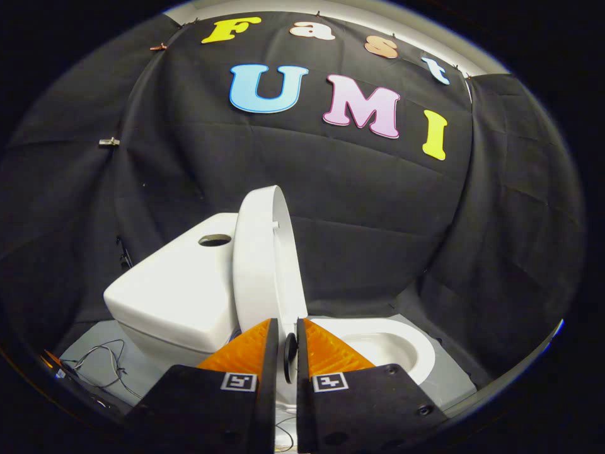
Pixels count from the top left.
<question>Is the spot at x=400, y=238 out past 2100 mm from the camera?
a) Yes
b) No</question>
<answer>b)</answer>
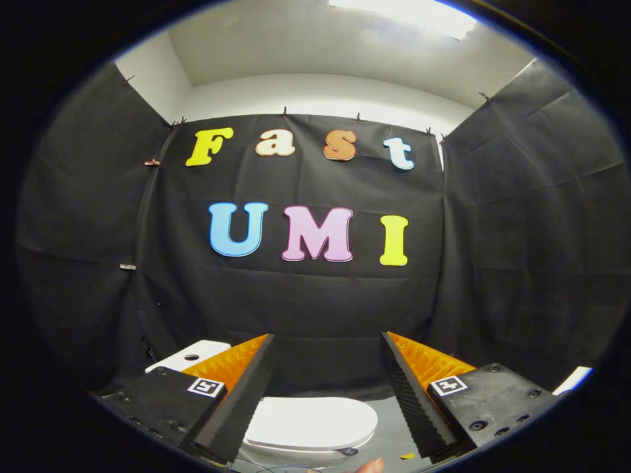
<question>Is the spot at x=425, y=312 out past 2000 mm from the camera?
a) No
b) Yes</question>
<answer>a)</answer>
